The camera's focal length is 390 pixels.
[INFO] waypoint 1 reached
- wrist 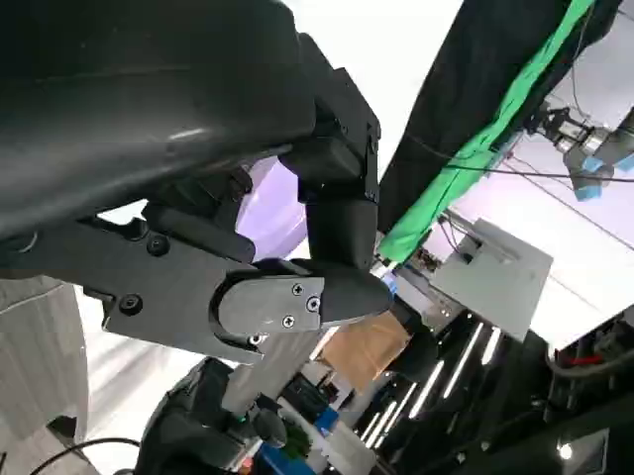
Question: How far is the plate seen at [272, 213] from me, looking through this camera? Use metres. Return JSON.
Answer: {"answer_m": 0.42}

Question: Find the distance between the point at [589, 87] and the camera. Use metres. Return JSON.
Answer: {"answer_m": 1.74}

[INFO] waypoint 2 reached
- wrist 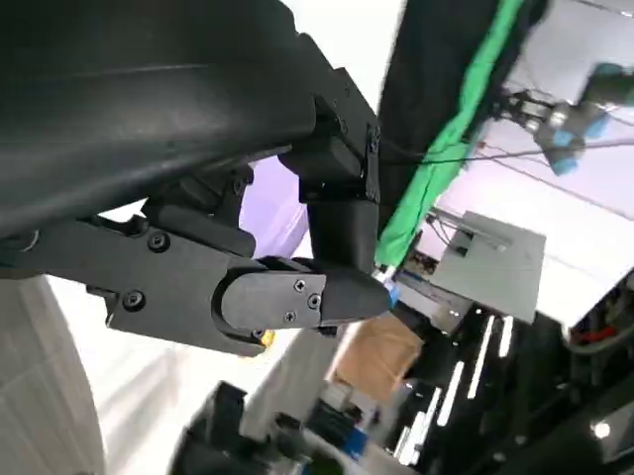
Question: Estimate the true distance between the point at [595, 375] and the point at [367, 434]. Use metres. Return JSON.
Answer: {"answer_m": 2.89}

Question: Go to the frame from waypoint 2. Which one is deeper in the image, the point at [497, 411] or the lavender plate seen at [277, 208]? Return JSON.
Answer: {"answer": "point at [497, 411]"}

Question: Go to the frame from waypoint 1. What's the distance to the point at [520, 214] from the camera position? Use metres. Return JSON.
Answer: {"answer_m": 2.11}

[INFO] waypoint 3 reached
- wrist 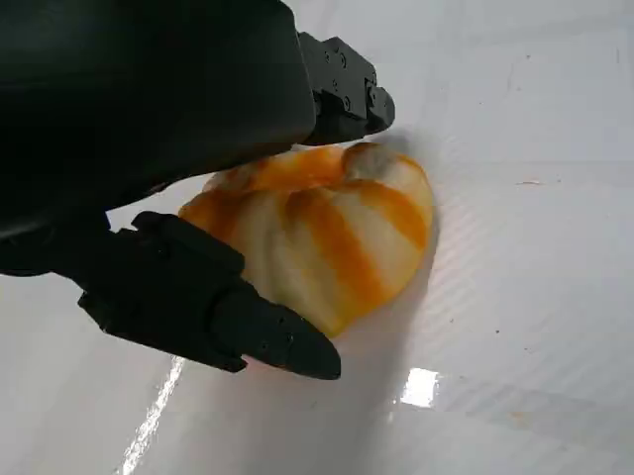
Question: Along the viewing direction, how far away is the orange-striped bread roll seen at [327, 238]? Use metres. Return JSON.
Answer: {"answer_m": 0.14}

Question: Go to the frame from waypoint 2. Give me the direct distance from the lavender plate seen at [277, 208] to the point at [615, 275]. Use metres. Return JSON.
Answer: {"answer_m": 2.25}

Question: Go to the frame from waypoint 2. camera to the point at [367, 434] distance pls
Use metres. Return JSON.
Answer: {"answer_m": 5.10}

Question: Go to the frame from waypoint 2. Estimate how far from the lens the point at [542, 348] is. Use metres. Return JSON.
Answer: {"answer_m": 4.17}

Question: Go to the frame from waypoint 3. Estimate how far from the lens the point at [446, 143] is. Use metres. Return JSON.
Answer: {"answer_m": 0.19}

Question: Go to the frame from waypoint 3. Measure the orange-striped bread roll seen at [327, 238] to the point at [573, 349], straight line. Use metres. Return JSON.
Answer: {"answer_m": 0.09}

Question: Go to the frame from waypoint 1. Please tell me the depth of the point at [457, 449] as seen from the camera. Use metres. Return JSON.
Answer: {"answer_m": 4.03}

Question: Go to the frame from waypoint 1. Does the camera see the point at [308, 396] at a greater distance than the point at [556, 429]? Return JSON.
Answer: {"answer": true}

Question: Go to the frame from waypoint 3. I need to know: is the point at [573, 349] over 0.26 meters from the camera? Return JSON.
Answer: {"answer": false}

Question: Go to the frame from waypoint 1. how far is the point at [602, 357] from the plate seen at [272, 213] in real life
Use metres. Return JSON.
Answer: {"answer_m": 4.28}

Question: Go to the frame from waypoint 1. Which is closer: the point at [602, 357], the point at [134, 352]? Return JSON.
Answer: {"answer": "point at [134, 352]"}

